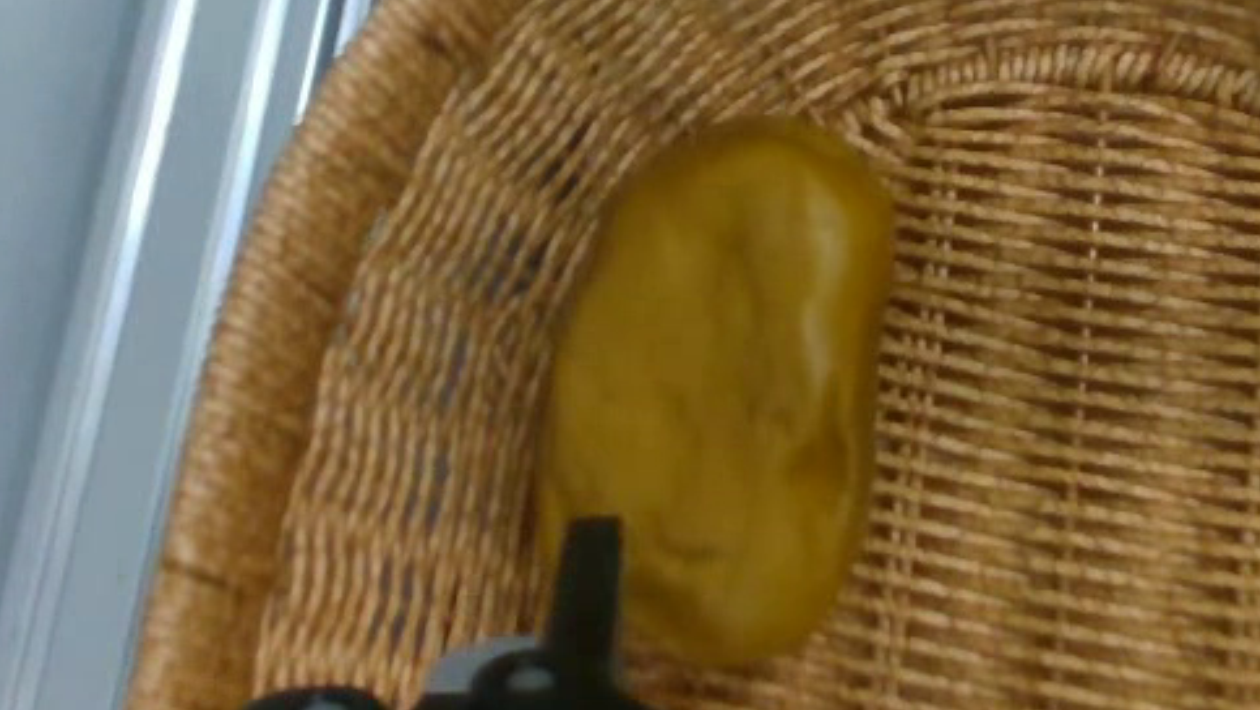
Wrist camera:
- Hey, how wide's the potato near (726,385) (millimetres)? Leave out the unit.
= 52
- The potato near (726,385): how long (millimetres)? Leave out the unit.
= 89
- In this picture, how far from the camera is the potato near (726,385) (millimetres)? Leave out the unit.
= 245
